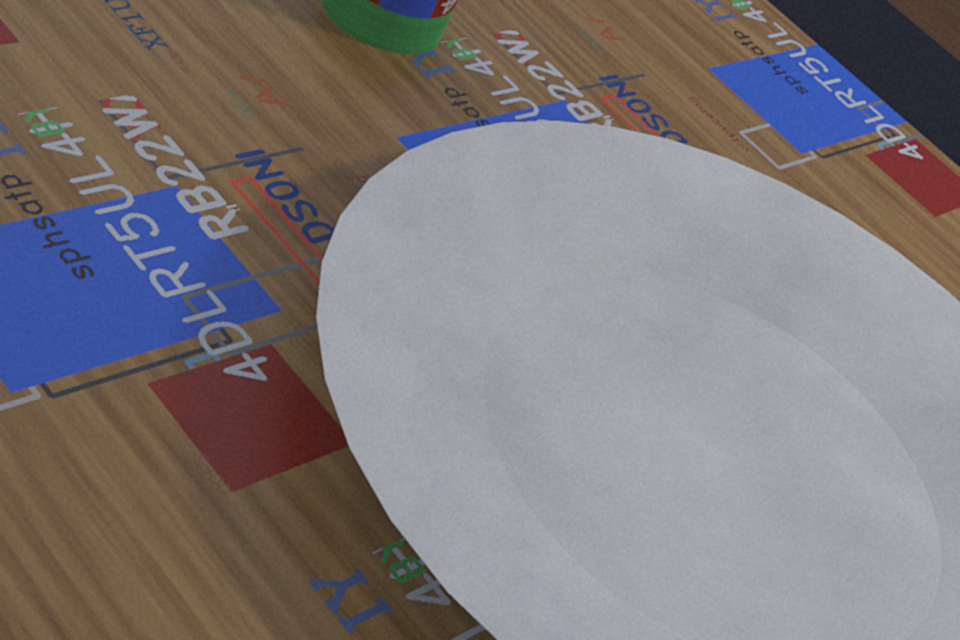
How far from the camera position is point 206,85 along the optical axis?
48.2 centimetres

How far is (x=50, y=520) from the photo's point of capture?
34.7cm

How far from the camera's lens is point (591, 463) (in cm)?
42.0

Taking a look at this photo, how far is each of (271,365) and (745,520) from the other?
0.435 ft

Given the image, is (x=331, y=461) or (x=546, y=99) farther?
(x=546, y=99)

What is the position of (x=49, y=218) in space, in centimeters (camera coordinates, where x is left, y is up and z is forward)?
(11.2, 2.6, 41.5)

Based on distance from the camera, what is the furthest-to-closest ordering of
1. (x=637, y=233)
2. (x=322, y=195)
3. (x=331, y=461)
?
(x=637, y=233) → (x=322, y=195) → (x=331, y=461)

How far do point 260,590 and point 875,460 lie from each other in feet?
0.657

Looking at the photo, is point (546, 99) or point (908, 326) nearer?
point (908, 326)

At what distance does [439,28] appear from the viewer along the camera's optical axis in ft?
1.768

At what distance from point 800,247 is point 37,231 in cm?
24.1

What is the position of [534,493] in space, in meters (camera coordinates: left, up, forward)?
(-0.014, -0.044, 0.404)

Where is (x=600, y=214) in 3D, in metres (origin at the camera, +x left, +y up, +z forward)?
(-0.037, 0.033, 0.493)

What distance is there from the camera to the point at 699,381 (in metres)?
0.463

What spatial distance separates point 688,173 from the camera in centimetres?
51.6

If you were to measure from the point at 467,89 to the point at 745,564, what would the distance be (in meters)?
0.200

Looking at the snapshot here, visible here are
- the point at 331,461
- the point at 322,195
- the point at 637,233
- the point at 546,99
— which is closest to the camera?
the point at 331,461

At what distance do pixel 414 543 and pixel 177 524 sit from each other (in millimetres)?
54

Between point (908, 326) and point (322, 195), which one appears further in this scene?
point (908, 326)

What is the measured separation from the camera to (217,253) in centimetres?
43.0

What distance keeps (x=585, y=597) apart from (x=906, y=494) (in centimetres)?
12.9

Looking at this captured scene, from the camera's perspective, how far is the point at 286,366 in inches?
16.10

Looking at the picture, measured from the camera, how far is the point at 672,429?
44.3 cm
